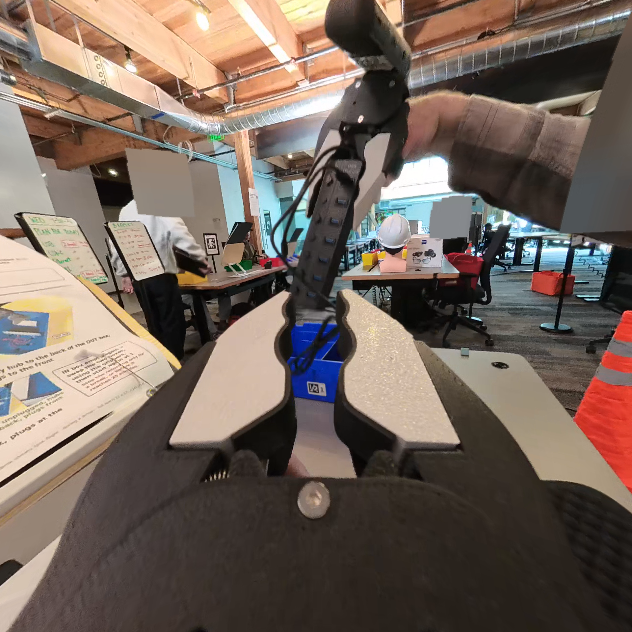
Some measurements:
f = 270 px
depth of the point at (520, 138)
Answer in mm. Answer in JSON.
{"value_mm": 297}
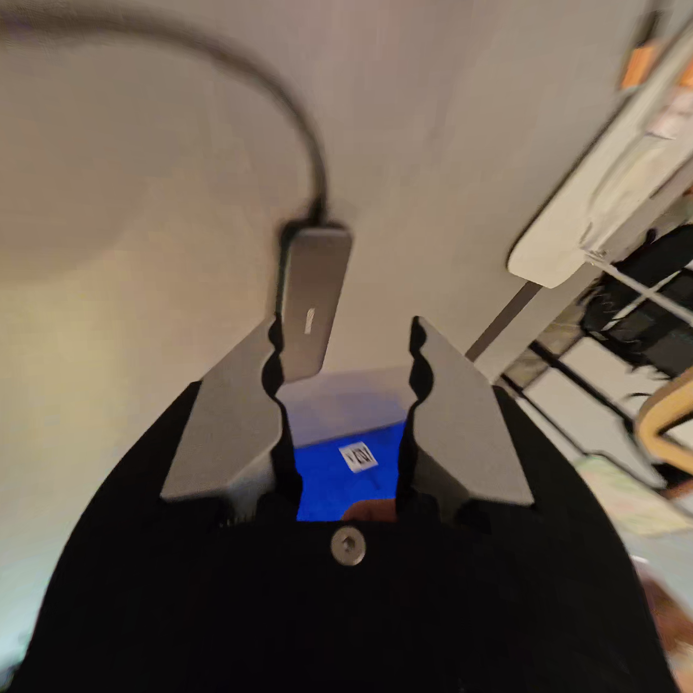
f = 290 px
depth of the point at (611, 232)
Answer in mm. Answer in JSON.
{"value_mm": 331}
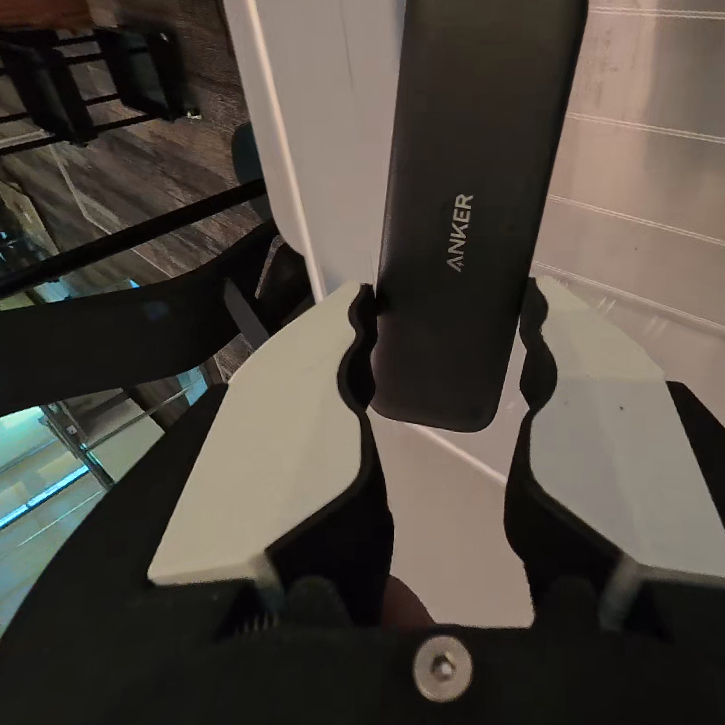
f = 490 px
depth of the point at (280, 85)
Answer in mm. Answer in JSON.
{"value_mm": 139}
